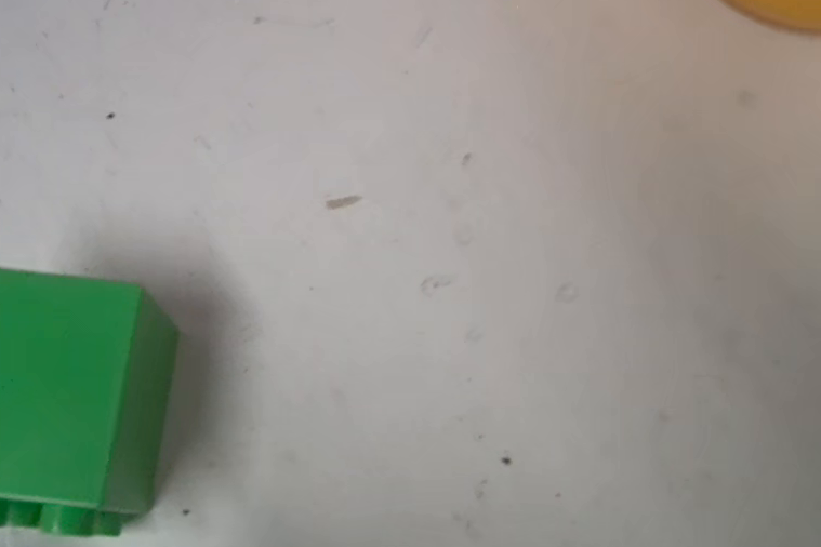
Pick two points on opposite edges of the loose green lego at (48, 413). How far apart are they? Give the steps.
Physical size ≈ 4.4 cm
Edges: (30, 528), (71, 277)
Size in the image = √((71 − 30)² + (528 − 277)²) = 254 px
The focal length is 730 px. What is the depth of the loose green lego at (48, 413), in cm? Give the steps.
Depth = focal length × physical size / size in the image = 730 × 4.4 / 254 = 12.6 cm
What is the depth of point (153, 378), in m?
0.147
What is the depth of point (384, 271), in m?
0.170
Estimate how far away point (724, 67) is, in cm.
18.7
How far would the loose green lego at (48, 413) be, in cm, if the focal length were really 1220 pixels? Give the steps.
Depth = focal length × physical size / size in the image = 1220 × 4.4 / 254 = 21.1 cm
